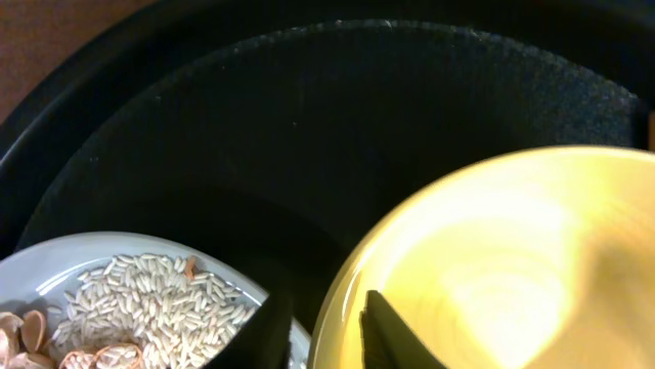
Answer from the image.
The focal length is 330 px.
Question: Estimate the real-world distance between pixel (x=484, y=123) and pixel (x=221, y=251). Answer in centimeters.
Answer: Approximately 11.5 cm.

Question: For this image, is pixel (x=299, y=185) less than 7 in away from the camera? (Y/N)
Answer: Y

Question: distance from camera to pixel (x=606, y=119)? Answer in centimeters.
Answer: Its depth is about 11.7 cm.

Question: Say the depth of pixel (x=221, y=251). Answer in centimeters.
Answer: Maybe 13.7 cm.

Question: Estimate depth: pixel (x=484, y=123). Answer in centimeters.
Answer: I'd say 12.3 cm.

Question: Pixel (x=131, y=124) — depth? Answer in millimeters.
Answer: Somewhere near 143 mm.

